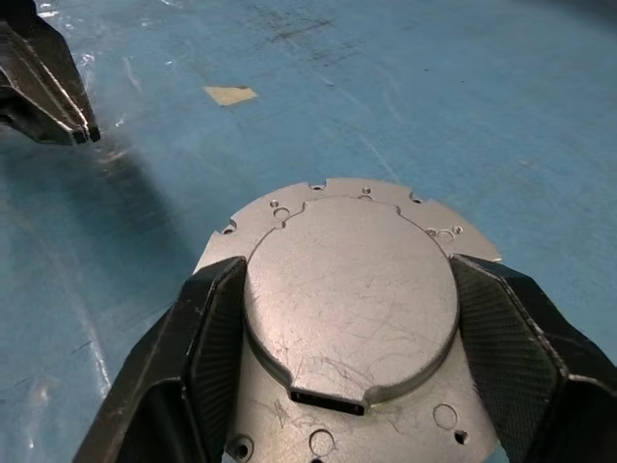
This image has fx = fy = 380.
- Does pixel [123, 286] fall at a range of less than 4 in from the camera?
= no
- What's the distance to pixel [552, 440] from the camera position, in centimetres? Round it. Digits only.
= 6
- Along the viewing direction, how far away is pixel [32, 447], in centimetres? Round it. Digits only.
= 11
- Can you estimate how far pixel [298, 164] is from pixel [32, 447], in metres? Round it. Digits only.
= 0.15
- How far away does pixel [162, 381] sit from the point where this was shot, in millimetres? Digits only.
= 58
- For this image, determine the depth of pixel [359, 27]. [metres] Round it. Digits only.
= 0.30
